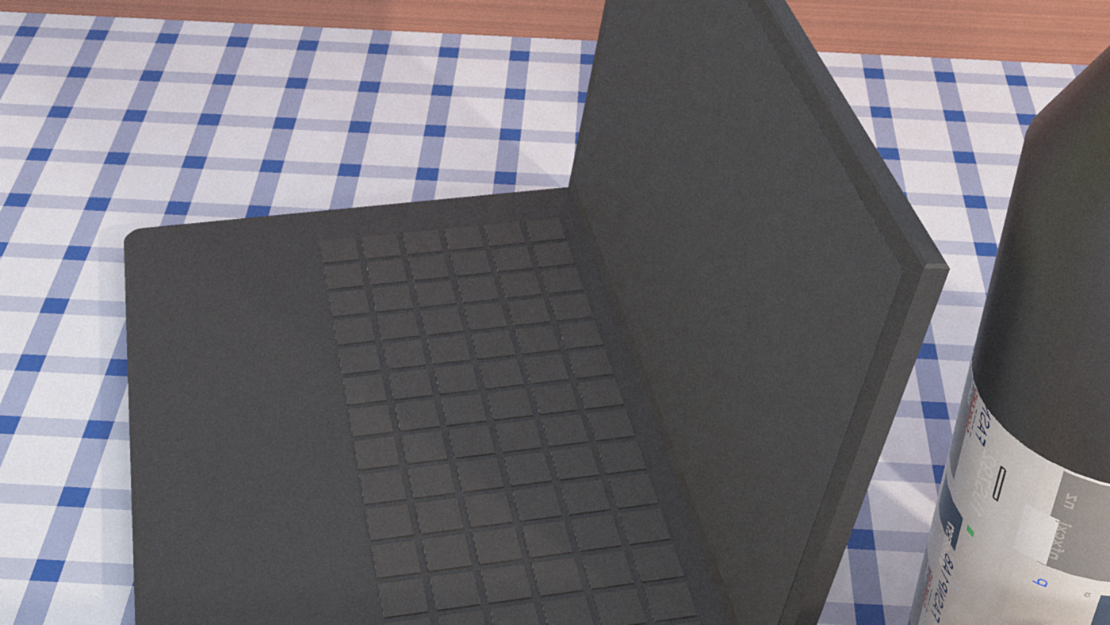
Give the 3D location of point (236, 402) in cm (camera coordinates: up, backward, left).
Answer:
(-3.7, -71.0, 12.9)

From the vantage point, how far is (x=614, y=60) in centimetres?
76.0

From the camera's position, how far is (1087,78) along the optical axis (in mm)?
459

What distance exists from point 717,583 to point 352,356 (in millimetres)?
190

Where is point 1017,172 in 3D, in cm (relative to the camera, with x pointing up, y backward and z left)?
(3.8, -47.9, -12.7)

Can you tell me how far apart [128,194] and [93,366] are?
0.125 metres

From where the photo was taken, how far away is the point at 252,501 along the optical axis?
0.667 metres

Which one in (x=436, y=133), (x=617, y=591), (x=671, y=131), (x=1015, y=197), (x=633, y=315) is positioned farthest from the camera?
(x=436, y=133)

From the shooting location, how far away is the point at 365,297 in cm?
76.3

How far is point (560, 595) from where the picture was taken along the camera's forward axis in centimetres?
63.6

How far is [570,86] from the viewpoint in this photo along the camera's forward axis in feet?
3.036

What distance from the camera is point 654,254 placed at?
0.708 m

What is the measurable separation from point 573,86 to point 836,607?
1.214 ft

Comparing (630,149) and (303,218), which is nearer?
(630,149)

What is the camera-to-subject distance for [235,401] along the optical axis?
2.331 feet

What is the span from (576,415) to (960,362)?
0.582 ft

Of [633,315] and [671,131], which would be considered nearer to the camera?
[671,131]

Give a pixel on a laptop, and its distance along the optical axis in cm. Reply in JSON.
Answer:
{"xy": [543, 366], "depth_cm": 73.2}
